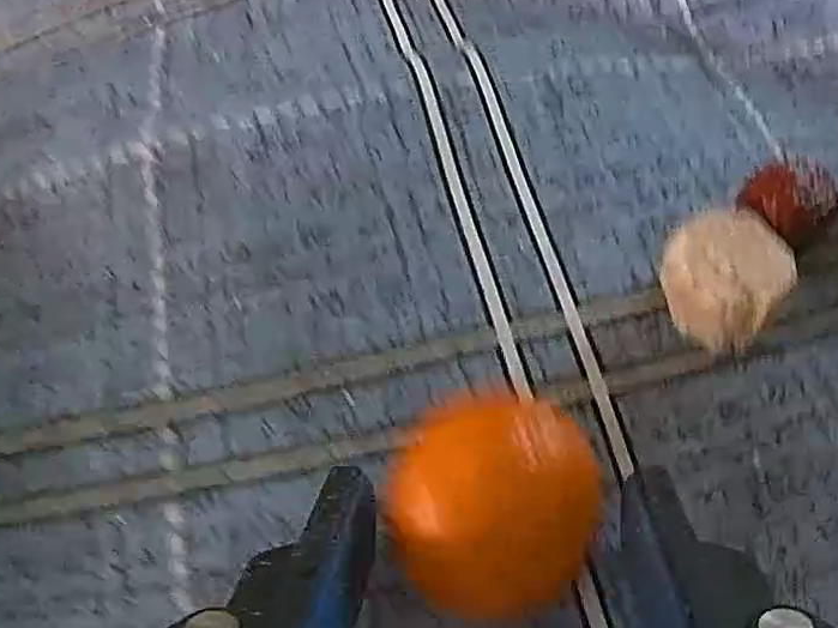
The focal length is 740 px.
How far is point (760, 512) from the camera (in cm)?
13.0
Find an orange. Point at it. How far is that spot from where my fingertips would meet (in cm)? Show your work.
Where the fingertips would meet: at (498, 485), depth ≈ 13.1 cm
Orange: at (492, 501), depth ≈ 10.4 cm
Forward = object depth - fingertip depth = 10.4 - 13.1 = -2.7 cm
Right of the fingertips ≈ -0.1 cm
Down from the fingertips ≈ -0.5 cm
Distance = √(forward² + right² + down²) = √((-2.7)² + (-0.1)² + (-0.5)²) = 2.7 cm
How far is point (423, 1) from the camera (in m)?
0.204
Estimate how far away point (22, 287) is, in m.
0.151
